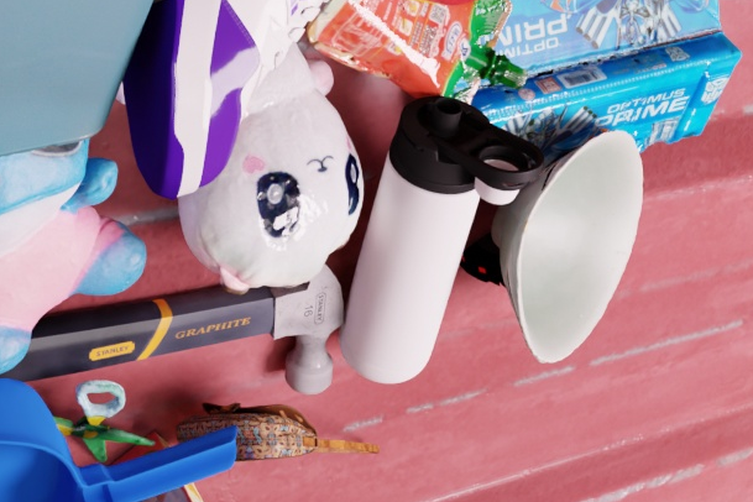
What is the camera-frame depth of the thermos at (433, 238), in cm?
75.6
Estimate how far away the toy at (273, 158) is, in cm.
70.1
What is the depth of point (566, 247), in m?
0.77
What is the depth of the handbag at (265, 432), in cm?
83.7
